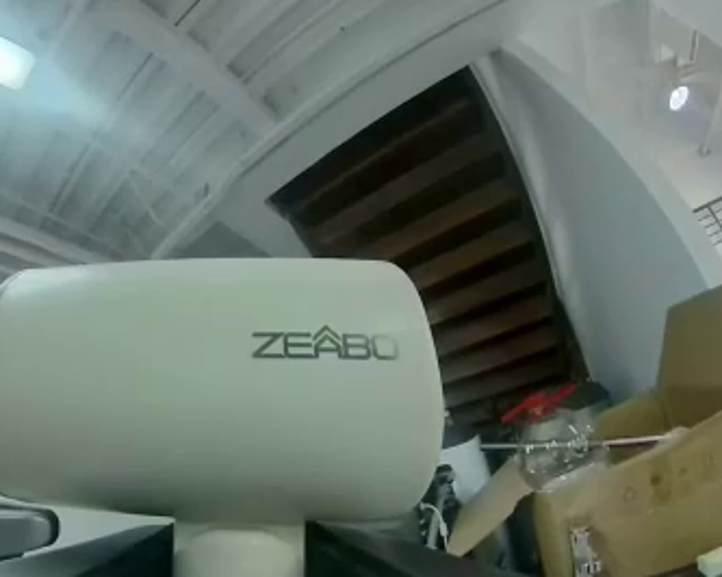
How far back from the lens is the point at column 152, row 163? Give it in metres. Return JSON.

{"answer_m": 1.6}

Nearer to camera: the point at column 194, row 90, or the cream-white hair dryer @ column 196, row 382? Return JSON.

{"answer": "cream-white hair dryer @ column 196, row 382"}

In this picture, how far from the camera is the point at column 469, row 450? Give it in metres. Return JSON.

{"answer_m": 1.6}

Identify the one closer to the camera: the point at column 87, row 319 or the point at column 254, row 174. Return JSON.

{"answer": "point at column 87, row 319"}

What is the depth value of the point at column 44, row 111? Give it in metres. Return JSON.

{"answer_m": 1.1}

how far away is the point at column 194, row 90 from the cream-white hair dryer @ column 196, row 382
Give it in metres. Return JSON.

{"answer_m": 1.8}

